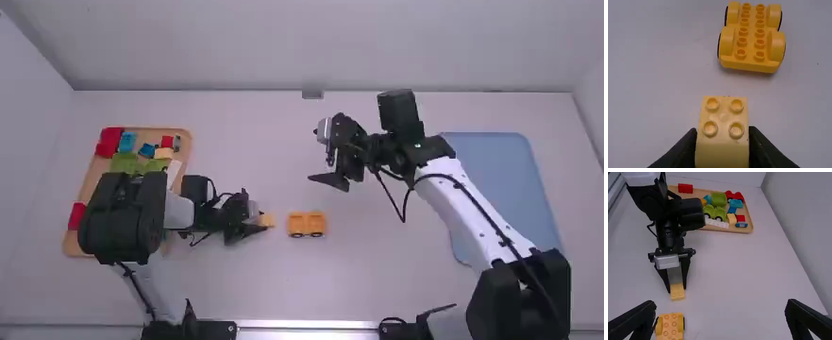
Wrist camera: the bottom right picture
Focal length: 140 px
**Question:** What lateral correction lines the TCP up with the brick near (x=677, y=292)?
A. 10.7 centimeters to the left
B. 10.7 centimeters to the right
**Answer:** A

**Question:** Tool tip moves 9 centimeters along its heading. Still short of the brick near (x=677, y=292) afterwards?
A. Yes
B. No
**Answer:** A

